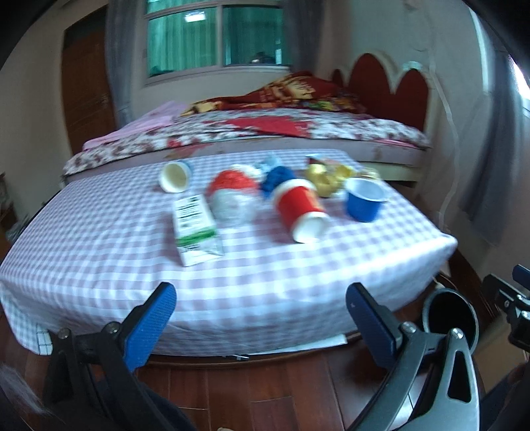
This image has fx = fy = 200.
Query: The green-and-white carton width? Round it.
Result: approximately 6cm
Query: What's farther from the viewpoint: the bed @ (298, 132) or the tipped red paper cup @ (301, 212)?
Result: the bed
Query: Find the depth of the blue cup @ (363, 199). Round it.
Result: approximately 29cm
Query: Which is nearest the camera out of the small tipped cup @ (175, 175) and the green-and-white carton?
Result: the green-and-white carton
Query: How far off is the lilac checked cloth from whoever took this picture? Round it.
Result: approximately 30cm
